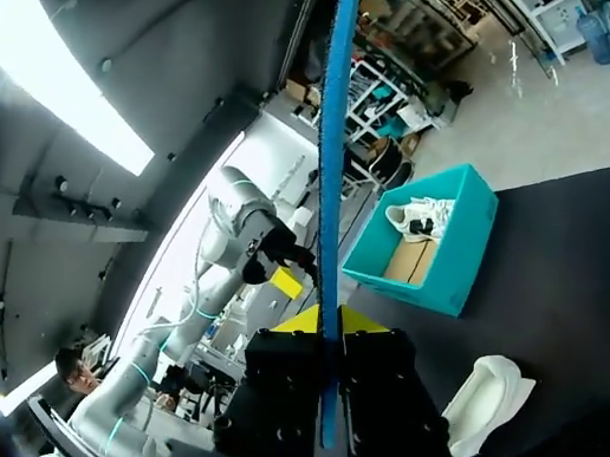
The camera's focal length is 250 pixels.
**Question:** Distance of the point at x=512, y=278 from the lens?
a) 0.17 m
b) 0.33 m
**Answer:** b

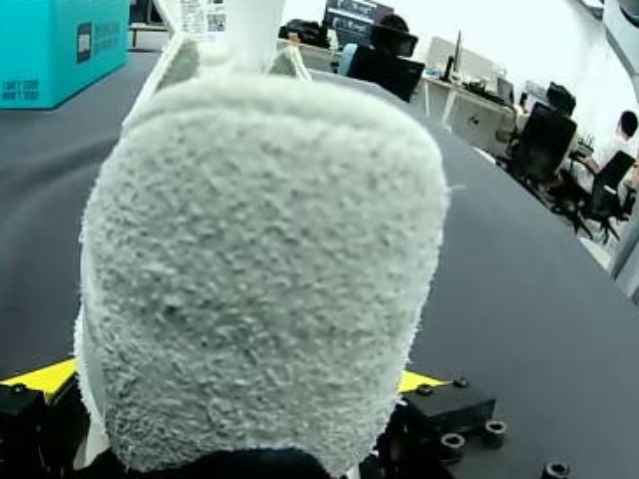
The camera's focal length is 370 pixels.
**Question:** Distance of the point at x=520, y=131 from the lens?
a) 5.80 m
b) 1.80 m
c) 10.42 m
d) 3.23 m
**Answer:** d

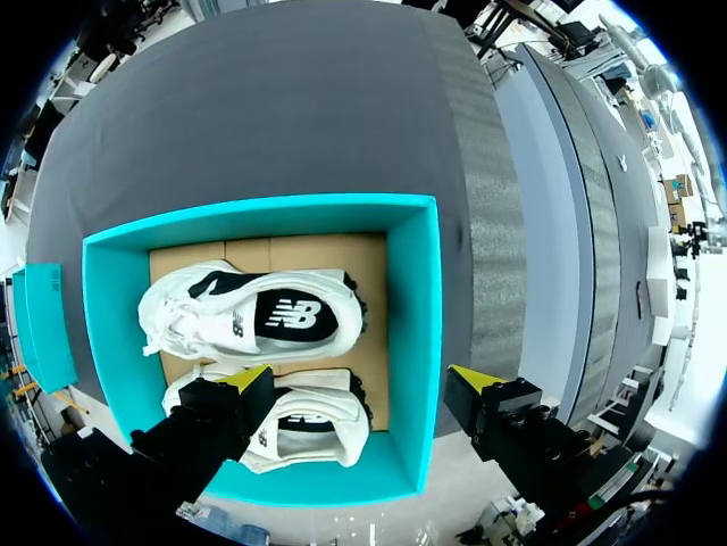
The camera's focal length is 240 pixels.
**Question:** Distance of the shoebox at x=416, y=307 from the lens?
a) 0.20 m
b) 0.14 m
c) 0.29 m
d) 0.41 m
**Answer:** a

